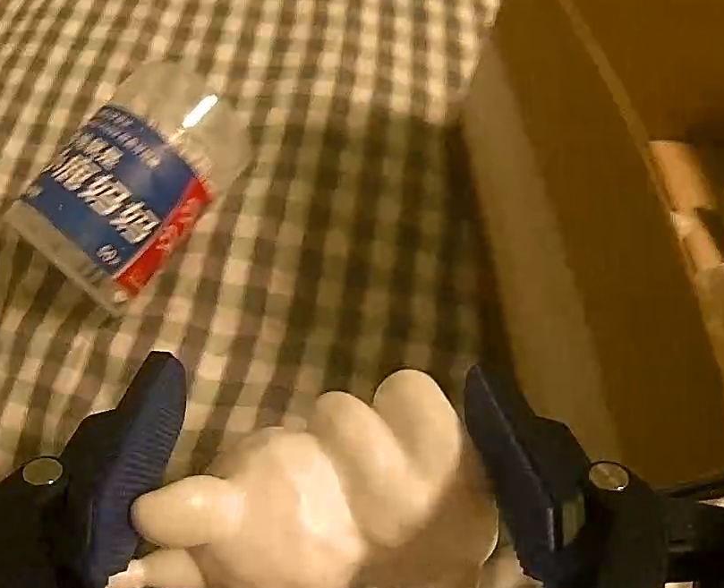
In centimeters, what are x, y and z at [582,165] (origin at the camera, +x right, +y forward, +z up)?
(6.2, 14.2, 3.4)

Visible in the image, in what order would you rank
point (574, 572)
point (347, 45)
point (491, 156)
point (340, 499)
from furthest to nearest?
point (347, 45) > point (491, 156) > point (340, 499) > point (574, 572)

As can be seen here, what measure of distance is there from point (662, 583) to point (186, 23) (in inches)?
12.18

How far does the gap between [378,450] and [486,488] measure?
0.022m

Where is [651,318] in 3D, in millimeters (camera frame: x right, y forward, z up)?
(68, 117, -7)

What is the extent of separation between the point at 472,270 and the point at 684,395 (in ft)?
0.415

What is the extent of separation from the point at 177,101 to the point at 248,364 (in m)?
0.100

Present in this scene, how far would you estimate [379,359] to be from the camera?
0.667ft

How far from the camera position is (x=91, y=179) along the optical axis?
171 millimetres

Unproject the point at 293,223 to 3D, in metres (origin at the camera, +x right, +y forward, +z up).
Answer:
(-0.028, 0.224, 0.029)

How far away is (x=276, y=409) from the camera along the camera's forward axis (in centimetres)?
18.7

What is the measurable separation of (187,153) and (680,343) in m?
0.168

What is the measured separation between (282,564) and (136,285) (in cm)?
12.7

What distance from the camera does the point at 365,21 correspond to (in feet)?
0.905

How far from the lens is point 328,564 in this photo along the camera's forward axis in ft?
0.303

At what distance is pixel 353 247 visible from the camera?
8.77 inches

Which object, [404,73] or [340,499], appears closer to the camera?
[340,499]

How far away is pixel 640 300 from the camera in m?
0.121

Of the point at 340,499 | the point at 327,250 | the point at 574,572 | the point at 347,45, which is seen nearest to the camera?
the point at 574,572

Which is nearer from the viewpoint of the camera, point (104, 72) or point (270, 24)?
point (104, 72)

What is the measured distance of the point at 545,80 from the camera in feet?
0.515

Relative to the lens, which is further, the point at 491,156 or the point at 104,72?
the point at 104,72

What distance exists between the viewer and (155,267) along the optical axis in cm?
19.1
